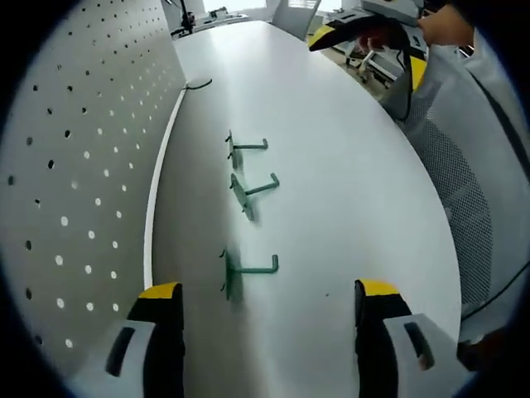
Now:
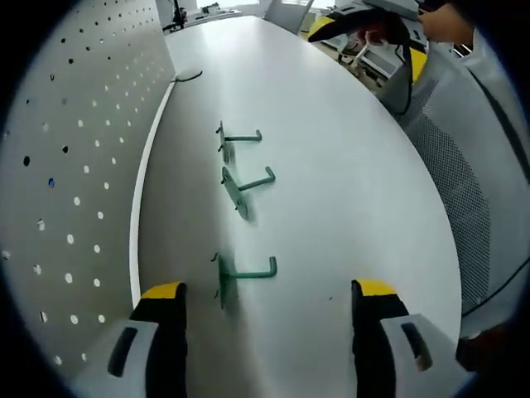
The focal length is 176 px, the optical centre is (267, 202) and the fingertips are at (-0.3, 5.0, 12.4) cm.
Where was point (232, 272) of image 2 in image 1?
[237, 267]
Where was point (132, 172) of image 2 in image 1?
[148, 177]
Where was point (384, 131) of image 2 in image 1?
[386, 137]
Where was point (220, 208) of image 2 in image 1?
[229, 211]
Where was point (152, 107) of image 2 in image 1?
[165, 115]
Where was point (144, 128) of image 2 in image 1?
[158, 136]
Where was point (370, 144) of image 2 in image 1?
[371, 151]
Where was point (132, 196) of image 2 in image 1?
[148, 199]
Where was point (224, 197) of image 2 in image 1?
[232, 201]
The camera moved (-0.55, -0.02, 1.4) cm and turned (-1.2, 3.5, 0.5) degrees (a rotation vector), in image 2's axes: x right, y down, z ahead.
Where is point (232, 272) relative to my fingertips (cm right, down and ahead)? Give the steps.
Same point in image 1: (237, 267)
Lens distortion: small
Corrected for the turn = (237, 267) rotated by (1.2, -3.5, -0.5) degrees = (227, 264)
Shift in y = 264 - 272 = -8 px, too small to triangulate
Depth: about 12.2 cm
Right of the camera: about -2.6 cm
Down from the camera: about 5.2 cm
Offset = (right, down, depth) - fingertips = (-2.6, 5.2, 12.2) - (-0.3, 5.0, 12.4) = (-2.3, 0.2, -0.2) cm
Would the fingertips close on that exact spot? maybe
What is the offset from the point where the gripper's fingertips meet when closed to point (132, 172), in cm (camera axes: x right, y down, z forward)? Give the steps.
Same point in image 1: (148, 177)
Lens distortion: too large to triangulate
Depth: about 13.7 cm
Right of the camera: about -13.6 cm
Down from the camera: about -3.1 cm
Offset = (right, down, depth) - fingertips = (-13.6, -3.1, 13.7) - (-0.3, 5.0, 12.4) = (-13.3, -8.1, 1.3) cm
Would the fingertips close on that exact spot? no
